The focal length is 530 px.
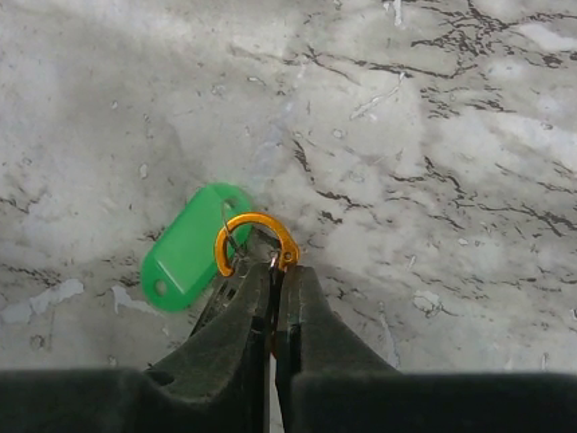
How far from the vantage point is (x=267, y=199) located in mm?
166

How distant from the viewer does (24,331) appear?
0.626 ft

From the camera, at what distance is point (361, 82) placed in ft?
0.511

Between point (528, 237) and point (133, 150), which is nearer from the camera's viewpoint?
point (528, 237)

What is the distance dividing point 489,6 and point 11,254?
0.176 metres

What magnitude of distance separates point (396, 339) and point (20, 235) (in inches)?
5.24

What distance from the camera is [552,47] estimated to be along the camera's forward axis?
143mm

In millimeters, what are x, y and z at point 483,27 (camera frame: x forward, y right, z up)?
(147, 55, 54)

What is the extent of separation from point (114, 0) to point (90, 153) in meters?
0.050

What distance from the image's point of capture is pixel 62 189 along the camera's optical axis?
18.1 cm

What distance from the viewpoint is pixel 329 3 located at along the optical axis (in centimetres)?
15.5

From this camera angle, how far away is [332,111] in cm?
15.9

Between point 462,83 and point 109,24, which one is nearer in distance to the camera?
point 462,83

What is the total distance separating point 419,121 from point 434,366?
0.075 m

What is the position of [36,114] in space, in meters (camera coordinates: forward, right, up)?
(0.180, -0.085, 0.035)

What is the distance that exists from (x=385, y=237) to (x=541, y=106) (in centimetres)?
5.8

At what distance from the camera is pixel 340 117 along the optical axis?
0.158 m

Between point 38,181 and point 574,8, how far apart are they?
176 mm

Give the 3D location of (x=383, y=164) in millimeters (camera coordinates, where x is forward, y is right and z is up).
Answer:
(157, 28, 16)

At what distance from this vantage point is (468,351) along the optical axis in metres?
0.158

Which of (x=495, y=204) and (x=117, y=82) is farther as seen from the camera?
(x=117, y=82)
